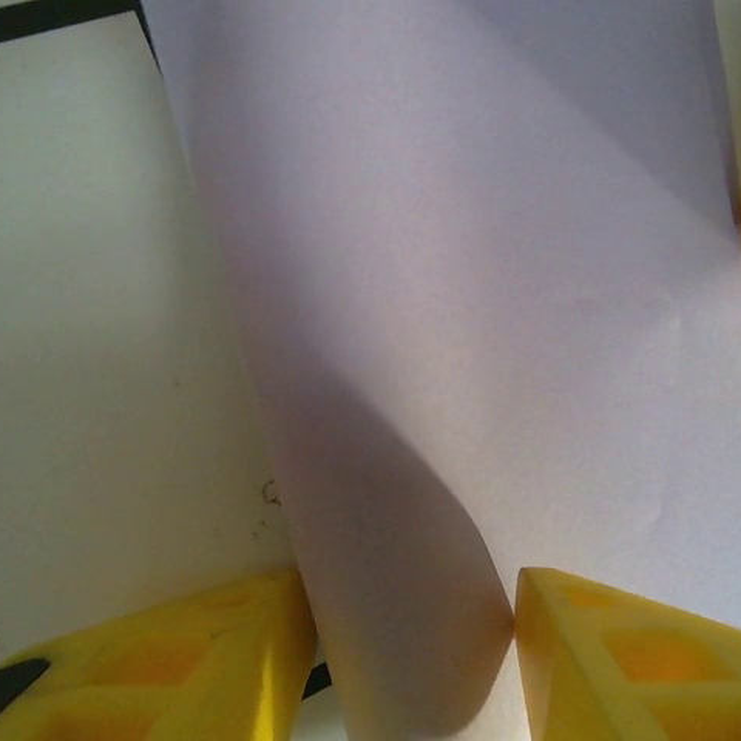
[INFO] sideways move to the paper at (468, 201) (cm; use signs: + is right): 1.0
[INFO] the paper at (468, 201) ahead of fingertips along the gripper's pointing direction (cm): 2.8
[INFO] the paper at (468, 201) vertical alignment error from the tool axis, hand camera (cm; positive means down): -5.4
